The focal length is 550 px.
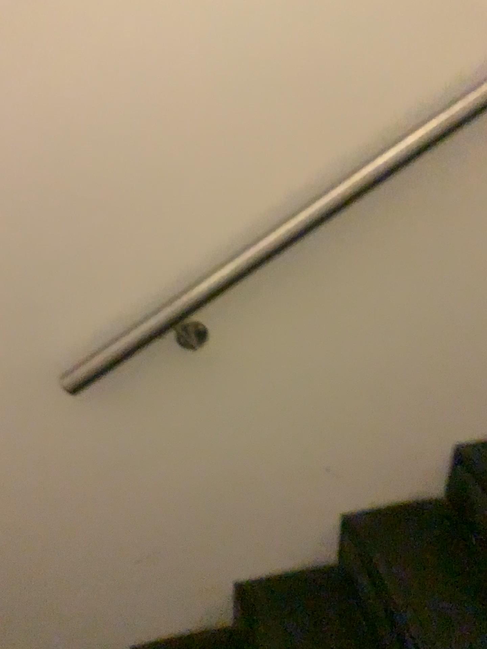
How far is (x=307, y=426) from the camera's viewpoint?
3.90 feet

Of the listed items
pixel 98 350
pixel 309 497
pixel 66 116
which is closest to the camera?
pixel 66 116

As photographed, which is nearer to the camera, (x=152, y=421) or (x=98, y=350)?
(x=98, y=350)

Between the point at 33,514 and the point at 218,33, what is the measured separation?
965 millimetres

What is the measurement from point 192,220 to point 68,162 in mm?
214

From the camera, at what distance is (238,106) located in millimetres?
855

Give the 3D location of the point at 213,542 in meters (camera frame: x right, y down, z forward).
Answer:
(-0.07, 0.53, 1.29)

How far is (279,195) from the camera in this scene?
0.94 metres

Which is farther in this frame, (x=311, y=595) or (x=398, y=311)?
(x=311, y=595)

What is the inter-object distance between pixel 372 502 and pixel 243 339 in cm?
61

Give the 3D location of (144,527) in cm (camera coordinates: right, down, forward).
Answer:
(-22, 46, 121)

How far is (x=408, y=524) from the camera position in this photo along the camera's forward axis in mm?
1290

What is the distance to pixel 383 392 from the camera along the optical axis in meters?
1.20

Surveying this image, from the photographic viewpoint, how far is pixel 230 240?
0.96 metres

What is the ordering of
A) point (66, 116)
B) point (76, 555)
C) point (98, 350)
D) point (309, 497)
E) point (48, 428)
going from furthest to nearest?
point (309, 497) → point (76, 555) → point (48, 428) → point (98, 350) → point (66, 116)

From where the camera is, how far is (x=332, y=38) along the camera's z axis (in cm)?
84

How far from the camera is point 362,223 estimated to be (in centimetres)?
100

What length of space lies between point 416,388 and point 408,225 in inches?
15.3

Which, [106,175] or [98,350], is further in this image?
[98,350]

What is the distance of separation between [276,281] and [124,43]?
46 cm

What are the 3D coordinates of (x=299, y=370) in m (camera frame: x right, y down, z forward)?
(0.12, 0.11, 1.11)

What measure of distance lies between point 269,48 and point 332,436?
0.80 metres

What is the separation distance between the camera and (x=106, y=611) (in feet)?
4.28
